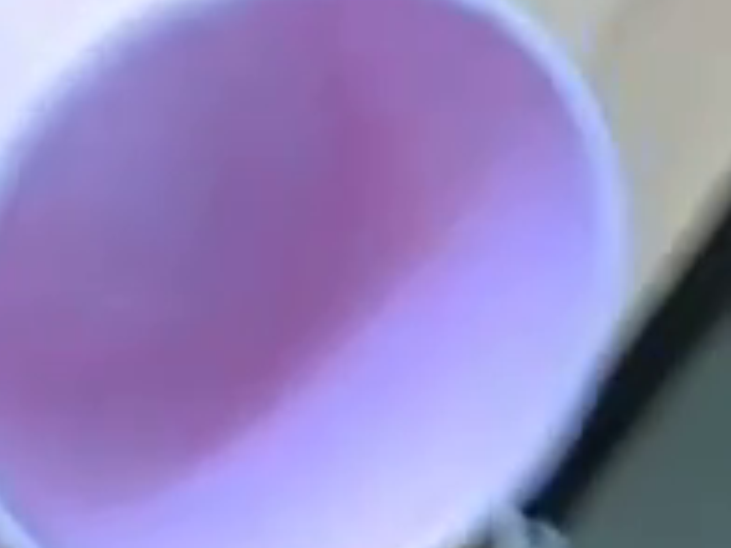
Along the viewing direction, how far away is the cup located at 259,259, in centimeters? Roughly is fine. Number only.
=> 24
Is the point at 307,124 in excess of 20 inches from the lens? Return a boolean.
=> False
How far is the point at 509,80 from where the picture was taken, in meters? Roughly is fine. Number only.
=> 0.16
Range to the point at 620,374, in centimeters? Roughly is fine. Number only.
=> 30
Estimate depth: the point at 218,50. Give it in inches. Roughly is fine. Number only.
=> 9
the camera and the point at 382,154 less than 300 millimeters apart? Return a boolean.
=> True
